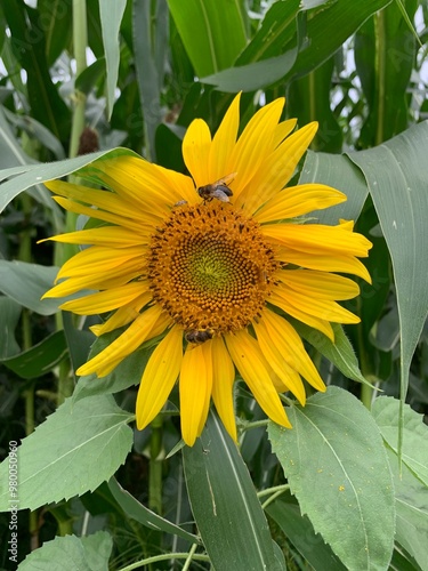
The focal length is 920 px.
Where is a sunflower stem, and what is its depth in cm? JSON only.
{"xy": [155, 466], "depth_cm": 54.1}
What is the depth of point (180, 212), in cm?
40.5
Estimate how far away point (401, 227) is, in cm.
40.4
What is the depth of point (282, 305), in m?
0.406
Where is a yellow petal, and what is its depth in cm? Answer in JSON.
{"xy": [99, 200], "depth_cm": 39.6}
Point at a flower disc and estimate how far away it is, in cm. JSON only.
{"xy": [210, 267], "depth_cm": 41.3}
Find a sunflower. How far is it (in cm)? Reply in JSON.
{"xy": [212, 267], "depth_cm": 41.4}
